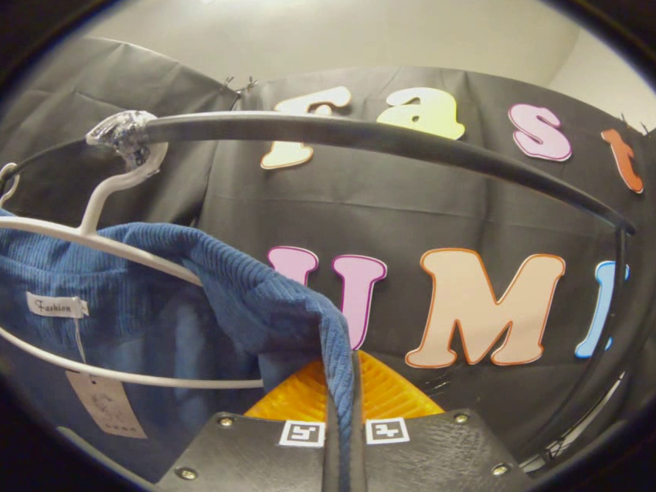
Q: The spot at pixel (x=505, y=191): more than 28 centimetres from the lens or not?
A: Yes.
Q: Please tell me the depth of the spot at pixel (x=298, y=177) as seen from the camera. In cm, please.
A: It's 62.2 centimetres away.
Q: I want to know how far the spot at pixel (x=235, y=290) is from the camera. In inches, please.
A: Looks like 4.4 inches.
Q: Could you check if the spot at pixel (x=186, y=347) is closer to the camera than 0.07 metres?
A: No.
